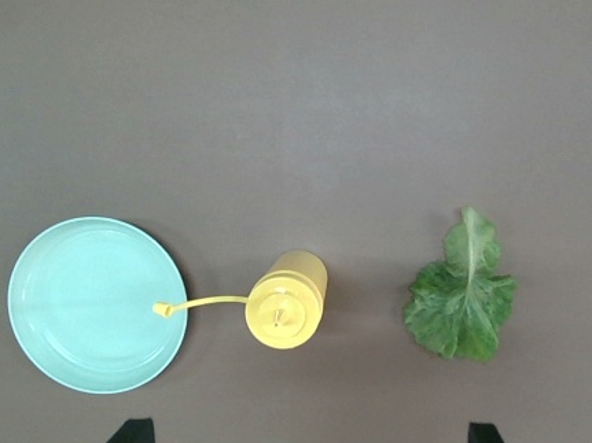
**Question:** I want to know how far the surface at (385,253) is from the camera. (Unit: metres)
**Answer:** 0.59 m

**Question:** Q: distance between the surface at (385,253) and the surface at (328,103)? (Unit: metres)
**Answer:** 0.18 m

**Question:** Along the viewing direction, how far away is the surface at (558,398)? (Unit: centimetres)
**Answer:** 58 cm

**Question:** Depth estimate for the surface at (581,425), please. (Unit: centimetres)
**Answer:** 58 cm

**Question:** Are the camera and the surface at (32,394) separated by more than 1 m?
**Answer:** no

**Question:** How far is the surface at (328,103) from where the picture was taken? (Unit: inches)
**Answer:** 23 in

